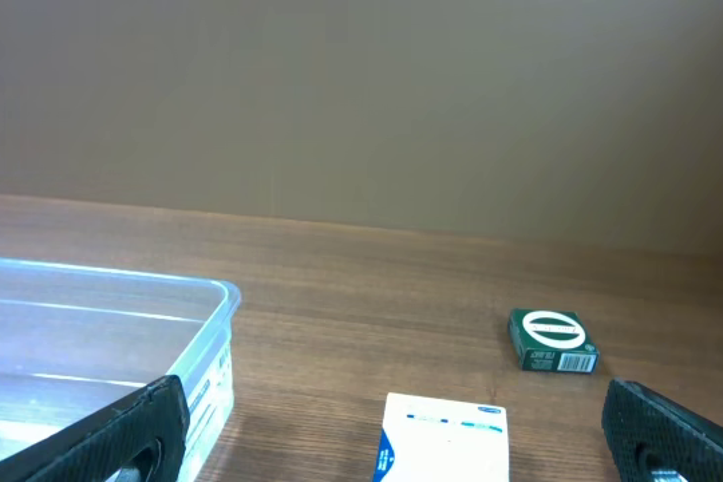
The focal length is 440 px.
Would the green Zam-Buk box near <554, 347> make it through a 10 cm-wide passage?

Yes.

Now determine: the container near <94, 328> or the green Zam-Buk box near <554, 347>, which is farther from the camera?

The green Zam-Buk box.

